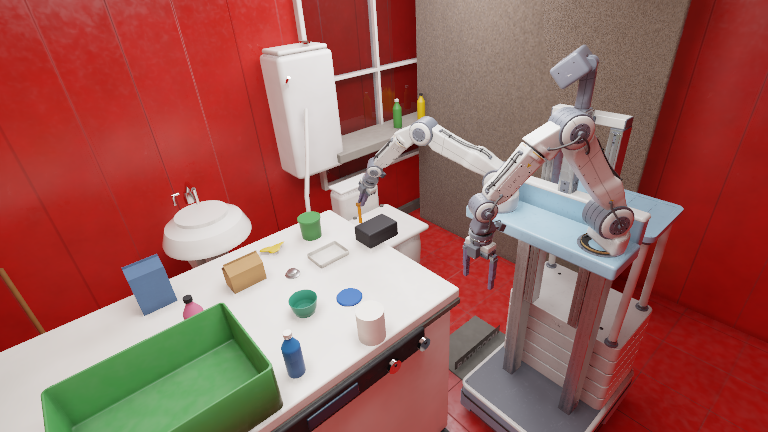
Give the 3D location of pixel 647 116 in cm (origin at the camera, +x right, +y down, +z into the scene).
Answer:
(134.2, -50.7, 207.8)

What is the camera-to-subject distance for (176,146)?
2409 millimetres

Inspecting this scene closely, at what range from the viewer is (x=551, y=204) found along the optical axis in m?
1.431

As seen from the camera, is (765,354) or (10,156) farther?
(765,354)

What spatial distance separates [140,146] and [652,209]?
252.7 cm

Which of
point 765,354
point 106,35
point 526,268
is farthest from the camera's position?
point 765,354

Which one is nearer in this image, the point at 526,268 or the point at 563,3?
the point at 526,268

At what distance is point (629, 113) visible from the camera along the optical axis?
2.136 m

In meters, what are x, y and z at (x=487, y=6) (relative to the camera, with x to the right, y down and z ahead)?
(0.641, -1.297, 2.526)

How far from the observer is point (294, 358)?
127.5 centimetres

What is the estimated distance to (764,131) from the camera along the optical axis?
2.040 m

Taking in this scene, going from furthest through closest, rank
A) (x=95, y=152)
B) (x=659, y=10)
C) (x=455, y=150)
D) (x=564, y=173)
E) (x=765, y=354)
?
1. (x=765, y=354)
2. (x=95, y=152)
3. (x=659, y=10)
4. (x=455, y=150)
5. (x=564, y=173)

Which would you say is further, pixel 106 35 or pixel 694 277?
pixel 694 277

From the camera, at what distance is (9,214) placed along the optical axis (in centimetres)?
201.7

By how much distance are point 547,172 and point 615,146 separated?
0.252 meters

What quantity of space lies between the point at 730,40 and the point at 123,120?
10.276ft

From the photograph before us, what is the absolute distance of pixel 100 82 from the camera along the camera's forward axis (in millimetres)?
2069

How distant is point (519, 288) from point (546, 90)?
130.9cm

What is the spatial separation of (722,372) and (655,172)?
1166 mm

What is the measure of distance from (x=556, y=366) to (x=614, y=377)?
0.243 m

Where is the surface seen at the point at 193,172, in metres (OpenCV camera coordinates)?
(-1.179, -0.269, 2.526)

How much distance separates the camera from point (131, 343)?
150.2cm

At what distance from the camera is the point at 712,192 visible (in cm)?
230.6
